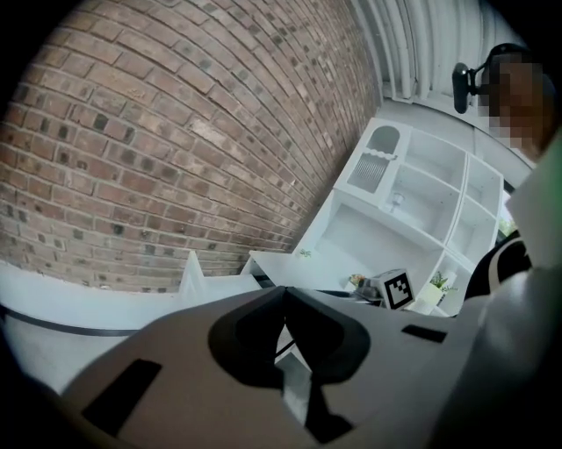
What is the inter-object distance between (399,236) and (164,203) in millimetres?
1263

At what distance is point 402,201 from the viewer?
63.5 cm

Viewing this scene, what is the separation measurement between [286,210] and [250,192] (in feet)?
0.969

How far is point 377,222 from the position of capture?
0.842 m

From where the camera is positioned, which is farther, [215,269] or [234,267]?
[234,267]

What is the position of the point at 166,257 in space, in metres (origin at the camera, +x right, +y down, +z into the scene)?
(-0.479, 0.138, 0.437)

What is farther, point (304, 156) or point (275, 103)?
point (304, 156)

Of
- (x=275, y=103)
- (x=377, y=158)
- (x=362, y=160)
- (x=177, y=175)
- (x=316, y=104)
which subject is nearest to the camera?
(x=177, y=175)

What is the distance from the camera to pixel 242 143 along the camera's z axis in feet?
1.439

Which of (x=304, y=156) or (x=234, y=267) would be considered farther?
(x=234, y=267)

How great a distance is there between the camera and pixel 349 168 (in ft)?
2.467

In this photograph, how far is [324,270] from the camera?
35.63 inches

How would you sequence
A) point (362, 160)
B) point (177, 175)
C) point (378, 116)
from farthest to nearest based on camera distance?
point (378, 116) > point (362, 160) > point (177, 175)

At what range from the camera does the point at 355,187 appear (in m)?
0.711

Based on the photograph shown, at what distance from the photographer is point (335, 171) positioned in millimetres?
972

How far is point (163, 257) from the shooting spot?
42.7cm

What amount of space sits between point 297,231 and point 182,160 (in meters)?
0.858

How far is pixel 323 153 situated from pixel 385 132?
1.553ft

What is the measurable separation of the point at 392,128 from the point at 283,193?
2.888 feet

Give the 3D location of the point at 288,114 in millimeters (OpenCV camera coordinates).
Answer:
(26, -482, 483)

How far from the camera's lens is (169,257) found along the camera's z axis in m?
0.445

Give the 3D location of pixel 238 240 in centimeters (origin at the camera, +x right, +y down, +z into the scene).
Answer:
(-23.1, 8.7, 67.2)

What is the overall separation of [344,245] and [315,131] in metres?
0.796
